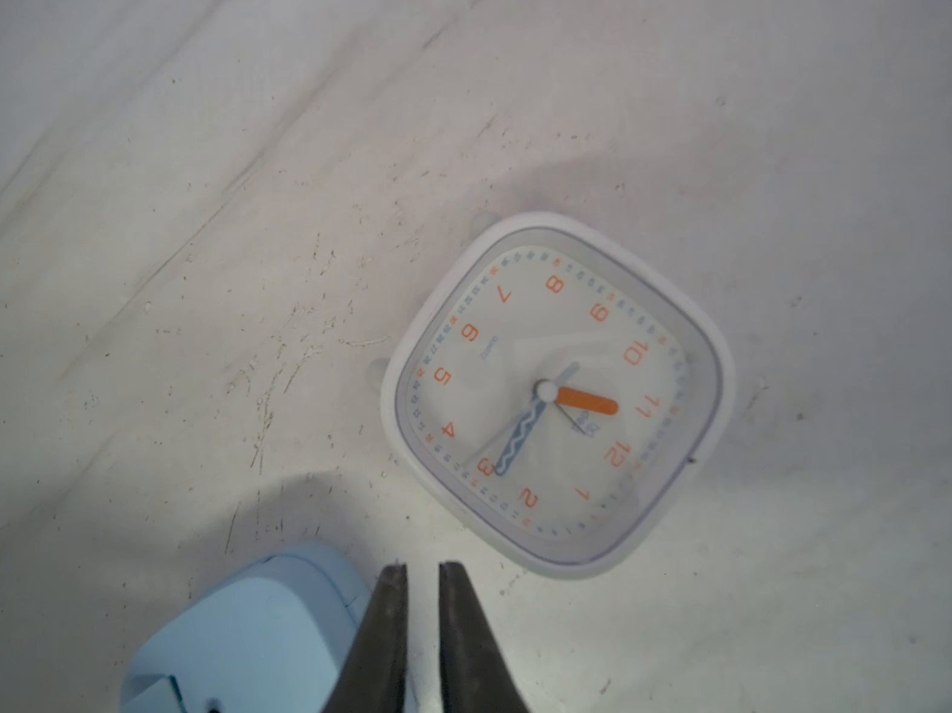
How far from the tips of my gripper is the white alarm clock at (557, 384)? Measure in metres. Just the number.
0.069
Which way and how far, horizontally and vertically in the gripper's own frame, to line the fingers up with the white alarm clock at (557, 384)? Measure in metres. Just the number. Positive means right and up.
(0.043, 0.022)
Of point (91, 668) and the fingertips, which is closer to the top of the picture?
the fingertips
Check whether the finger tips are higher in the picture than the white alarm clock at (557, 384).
no
